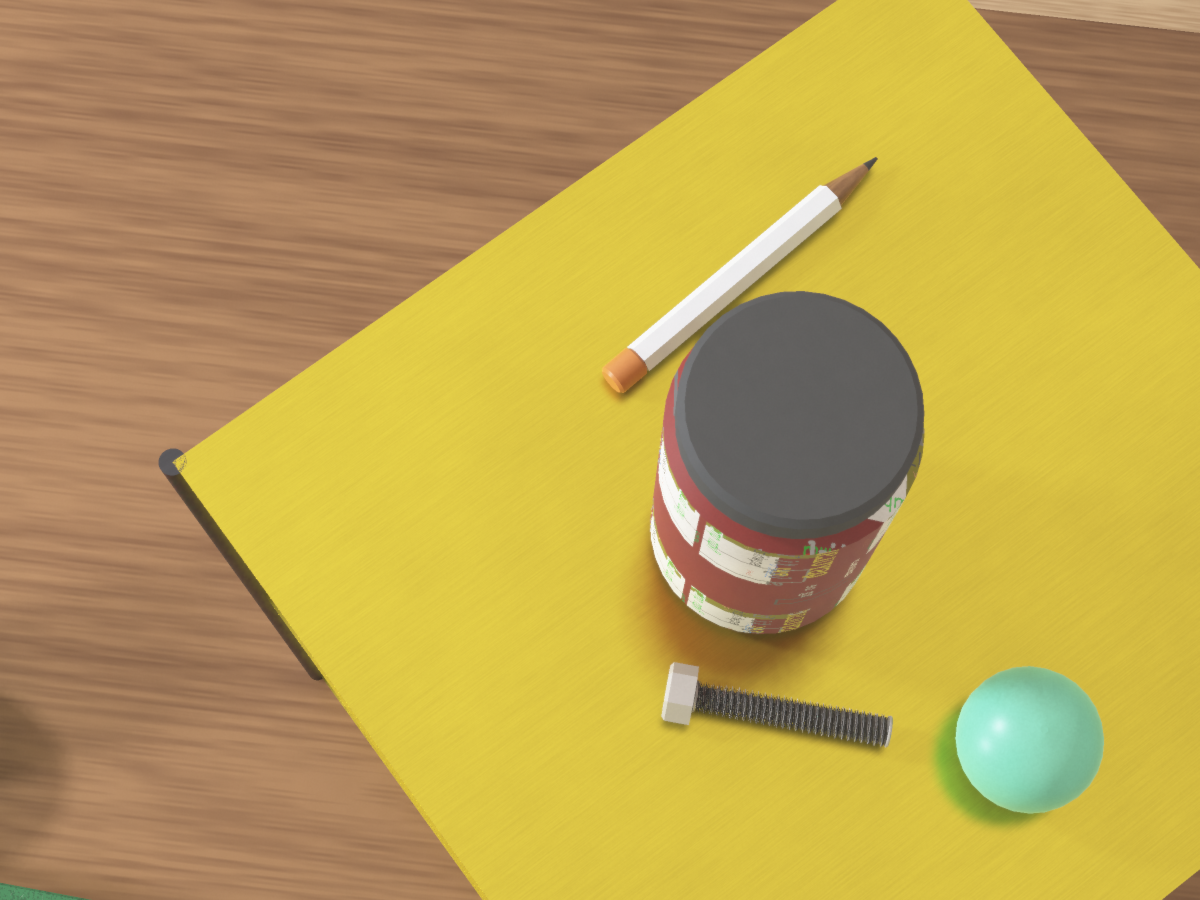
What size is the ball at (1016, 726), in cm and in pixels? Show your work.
Physical size ~ 4.2 cm
Edge pixels: (978, 688), (1082, 792)
Size in pixels = sqrt((1082 - 978)**2 + (792 - 688)**2) = 147 px
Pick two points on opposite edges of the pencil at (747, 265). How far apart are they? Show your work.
Physical size ~ 11.6 cm
Edge pixels: (609, 383), (876, 157)
Size in pixels = sqrt((876 - 609)**2 + (383 - 157)**2) = 350 px
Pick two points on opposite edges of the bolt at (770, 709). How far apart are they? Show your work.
Physical size ~ 6.8 cm
Edge pixels: (666, 690), (891, 731)
Size in pixels = sqrt((891 - 666)**2 + (731 - 690)**2) = 229 px
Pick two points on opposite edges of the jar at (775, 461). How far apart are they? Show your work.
Physical size ~ 6.6 cm
Edge pixels: (660, 446), (914, 479)
Size in pixels = sqrt((914 - 660)**2 + (479 - 446)**2) = 256 px
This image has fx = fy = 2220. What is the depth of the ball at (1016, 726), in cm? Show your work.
Distance = focal length * physical size / size in pixels = 2220 * 4.2 / 147 = 63.4 cm
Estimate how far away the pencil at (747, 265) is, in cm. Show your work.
Distance = focal length * physical size / size in pixels = 2220 * 11.6 / 350 = 73.6 cm
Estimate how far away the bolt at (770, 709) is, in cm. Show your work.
Distance = focal length * physical size / size in pixels = 2220 * 6.8 / 229 = 65.9 cm
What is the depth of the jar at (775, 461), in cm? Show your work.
Distance = focal length * physical size / size in pixels = 2220 * 6.6 / 256 = 57.2 cm
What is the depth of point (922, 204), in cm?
72.0
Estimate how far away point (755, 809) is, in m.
0.67
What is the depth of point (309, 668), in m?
1.04
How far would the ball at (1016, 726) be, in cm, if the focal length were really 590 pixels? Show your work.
Distance = focal length * physical size / size in pixels = 590 * 4.2 / 147 = 16.9 cm
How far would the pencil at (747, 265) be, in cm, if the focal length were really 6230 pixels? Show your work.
Distance = focal length * physical size / size in pixels = 6230 * 11.6 / 350 = 206.5 cm
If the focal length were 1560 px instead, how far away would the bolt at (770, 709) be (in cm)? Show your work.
Distance = focal length * physical size / size in pixels = 1560 * 6.8 / 229 = 46.3 cm
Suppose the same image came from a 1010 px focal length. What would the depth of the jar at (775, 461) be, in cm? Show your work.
Distance = focal length * physical size / size in pixels = 1010 * 6.6 / 256 = 26.0 cm
